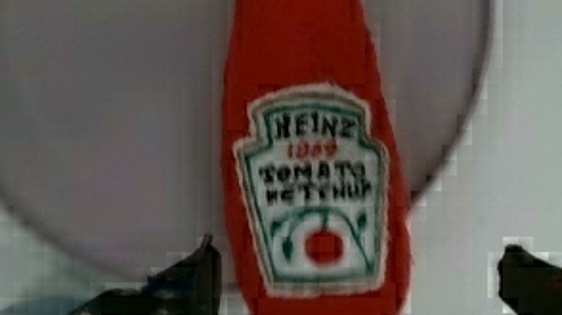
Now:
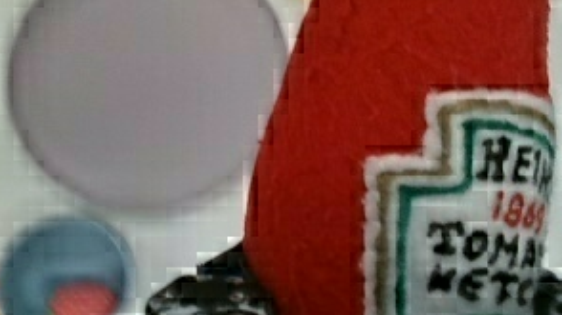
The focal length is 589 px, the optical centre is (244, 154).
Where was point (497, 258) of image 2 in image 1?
moved
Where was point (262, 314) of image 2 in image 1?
on the gripper
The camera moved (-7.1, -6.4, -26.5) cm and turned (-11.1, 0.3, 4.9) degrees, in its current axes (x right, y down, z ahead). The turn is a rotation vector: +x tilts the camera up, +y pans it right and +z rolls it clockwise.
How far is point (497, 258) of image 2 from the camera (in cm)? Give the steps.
Same point in image 1: it moved, so can't triangulate
Estimated depth: about 11.7 cm
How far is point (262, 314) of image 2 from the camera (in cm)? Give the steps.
Same point in image 1: it moves with the camera, so can't triangulate
Estimated depth: about 11.3 cm
